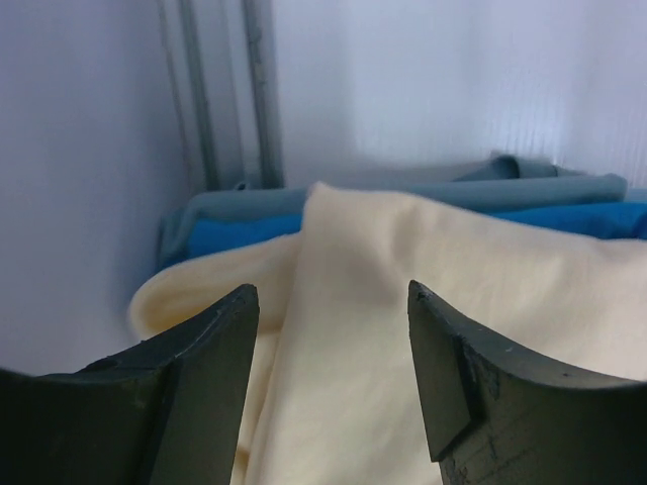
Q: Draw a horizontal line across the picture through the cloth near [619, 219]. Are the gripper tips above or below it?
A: below
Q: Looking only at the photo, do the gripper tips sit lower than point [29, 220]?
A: yes
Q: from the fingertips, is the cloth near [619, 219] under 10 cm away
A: no
